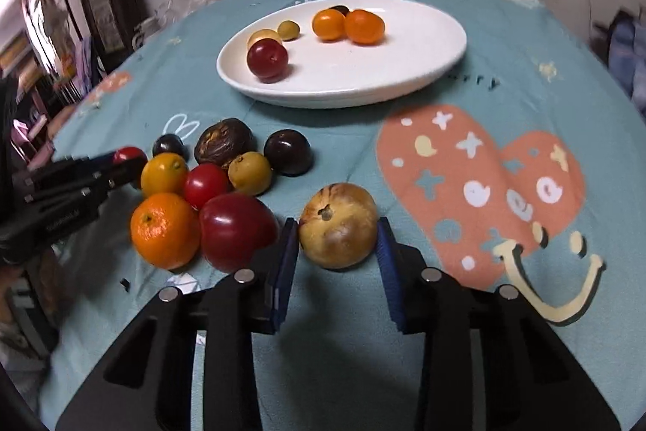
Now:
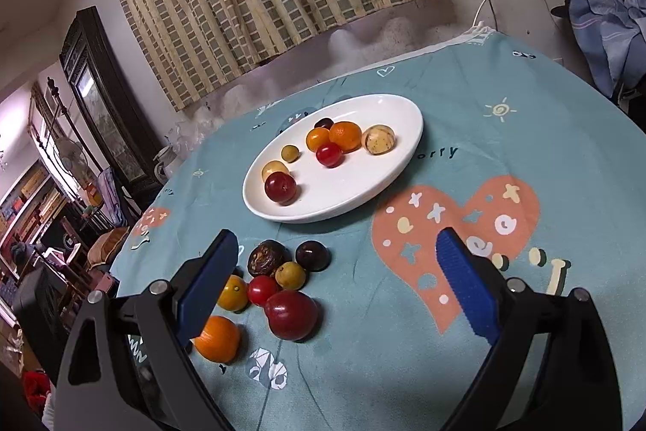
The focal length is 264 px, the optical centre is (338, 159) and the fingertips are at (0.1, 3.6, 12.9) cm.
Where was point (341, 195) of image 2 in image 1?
[344, 84]
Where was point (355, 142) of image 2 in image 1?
[376, 37]
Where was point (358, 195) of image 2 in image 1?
[368, 88]
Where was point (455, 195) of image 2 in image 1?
[494, 132]
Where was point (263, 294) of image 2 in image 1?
[204, 191]
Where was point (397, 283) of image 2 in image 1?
[405, 222]
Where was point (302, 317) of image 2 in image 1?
[253, 241]
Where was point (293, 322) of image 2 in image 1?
[237, 247]
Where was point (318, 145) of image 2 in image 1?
[327, 28]
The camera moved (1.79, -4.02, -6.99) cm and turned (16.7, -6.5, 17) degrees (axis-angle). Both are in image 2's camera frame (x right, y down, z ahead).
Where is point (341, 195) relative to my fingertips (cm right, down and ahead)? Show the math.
In image 1: (344, 84)
Lens distortion: small
With the camera's turn undone = (344, 84) rotated by (-16.7, 6.5, -17) degrees = (363, 159)
Parallax in y = 159 − 195 = -36 px
Pixels from centre = 159 − 159 = 0 px
Depth = (focal length × move down − pixels from centre × move ahead) ÷ parallax = (264 × (-4.02) − 0 × (-6.99)) ÷ (-36) = (-1061.28 − 0) ÷ (-36) = -1061.28 ÷ (-36) = 29.5 cm
Right of the camera = (x − centre x) × depth ÷ focal length = (341 − 338) × 29.5 ÷ 264 = 0.3 cm
Down from the camera = (y − centre y) × depth ÷ focal length = (195 − 159) × 29.5 ÷ 264 = 4.0 cm
From the fingertips = (right, down, depth) − fingertips = (0.3, 4.0, 29.5) − (0.1, 3.6, 12.9) = (0.2, 0.4, 16.6) cm
Between the fingers? no
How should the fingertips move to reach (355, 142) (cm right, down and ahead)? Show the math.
In image 1: (376, 37)
Lens distortion: too large to triangulate
Depth ≈ 34.7 cm
Right of the camera = (x − centre x) × depth ÷ focal length = (355 − 338) × 34.7 ÷ 264 = 2.2 cm
Down from the camera = (y − centre y) × depth ÷ focal length = (142 − 159) × 34.7 ÷ 264 = -2.2 cm
From the fingertips = (right, down, depth) − fingertips = (2.2, -2.2, 34.7) − (0.1, 3.6, 12.9) = (2.1, -5.8, 21.8) cm
Between the fingers? no
